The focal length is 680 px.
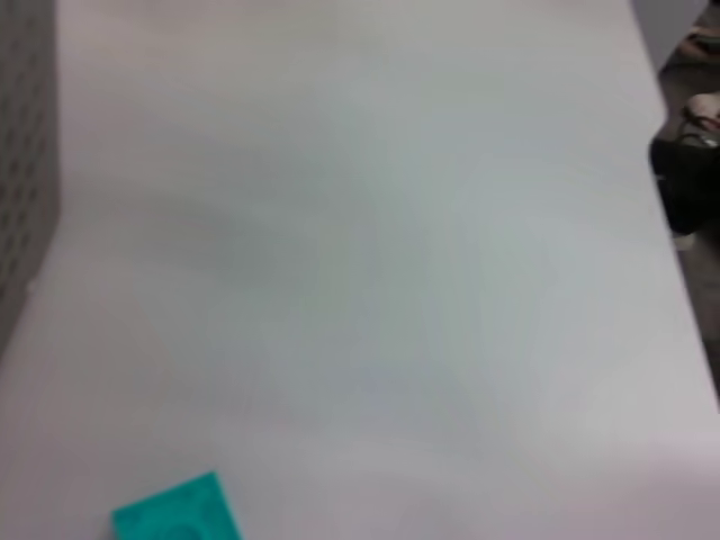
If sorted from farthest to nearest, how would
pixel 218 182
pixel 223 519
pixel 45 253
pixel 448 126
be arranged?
pixel 448 126, pixel 218 182, pixel 45 253, pixel 223 519

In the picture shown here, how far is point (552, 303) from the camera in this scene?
29.8cm

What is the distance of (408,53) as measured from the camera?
389mm

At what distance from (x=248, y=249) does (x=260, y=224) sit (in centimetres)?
1.5

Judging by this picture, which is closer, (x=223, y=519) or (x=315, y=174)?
(x=223, y=519)

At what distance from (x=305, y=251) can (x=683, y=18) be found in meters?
0.715

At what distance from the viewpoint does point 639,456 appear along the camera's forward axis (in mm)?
261

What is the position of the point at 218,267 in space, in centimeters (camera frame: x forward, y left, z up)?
(26.4, 5.2, 0.3)

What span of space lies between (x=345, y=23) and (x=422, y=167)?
0.373ft

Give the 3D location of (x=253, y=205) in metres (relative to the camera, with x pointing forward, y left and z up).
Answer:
(0.288, 0.042, 0.029)

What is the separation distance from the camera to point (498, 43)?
16.64 inches

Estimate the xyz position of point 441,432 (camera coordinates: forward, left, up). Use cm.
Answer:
(24.6, -3.2, -5.7)

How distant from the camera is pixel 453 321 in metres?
0.278

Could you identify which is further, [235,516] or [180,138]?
[180,138]

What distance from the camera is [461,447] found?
9.61 inches

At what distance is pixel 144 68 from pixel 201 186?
0.254ft

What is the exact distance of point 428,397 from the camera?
25.3 cm

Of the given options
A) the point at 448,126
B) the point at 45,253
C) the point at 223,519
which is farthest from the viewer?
the point at 448,126

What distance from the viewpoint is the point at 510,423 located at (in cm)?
25.5

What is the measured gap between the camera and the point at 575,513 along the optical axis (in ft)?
0.787

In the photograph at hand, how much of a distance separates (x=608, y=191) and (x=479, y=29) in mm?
138

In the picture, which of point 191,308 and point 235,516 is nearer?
point 235,516

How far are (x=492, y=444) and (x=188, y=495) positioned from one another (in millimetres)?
108
